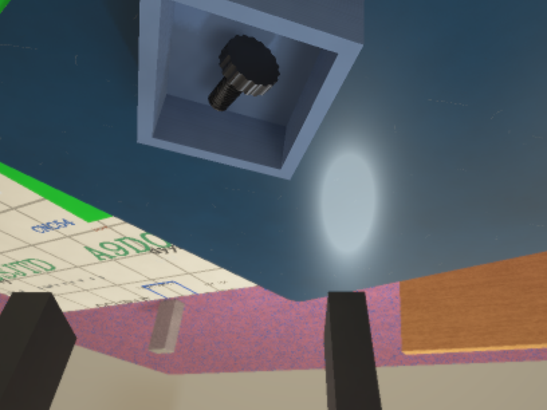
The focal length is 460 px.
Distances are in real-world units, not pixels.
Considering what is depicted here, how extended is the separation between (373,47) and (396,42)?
1.1cm

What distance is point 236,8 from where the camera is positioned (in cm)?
17.5

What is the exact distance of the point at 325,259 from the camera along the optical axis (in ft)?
1.448

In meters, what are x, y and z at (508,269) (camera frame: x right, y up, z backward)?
(1.078, -0.297, -2.039)

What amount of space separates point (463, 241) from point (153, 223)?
268mm

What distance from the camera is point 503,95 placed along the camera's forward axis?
23.9 cm

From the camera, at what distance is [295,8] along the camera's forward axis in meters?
0.180

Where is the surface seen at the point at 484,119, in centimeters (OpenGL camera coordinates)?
(12.2, 4.9, -25.6)

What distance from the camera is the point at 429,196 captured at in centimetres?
32.9

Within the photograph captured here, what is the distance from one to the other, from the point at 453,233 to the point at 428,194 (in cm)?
6.5

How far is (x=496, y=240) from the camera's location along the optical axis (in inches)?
14.69

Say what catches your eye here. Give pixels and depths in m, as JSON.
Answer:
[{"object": "bolt", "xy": [243, 71], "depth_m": 0.211}, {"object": "tray", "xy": [201, 36], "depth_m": 0.229}]

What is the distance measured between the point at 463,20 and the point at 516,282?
2.098 metres

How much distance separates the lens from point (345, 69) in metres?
0.193

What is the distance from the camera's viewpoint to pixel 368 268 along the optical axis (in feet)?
1.473
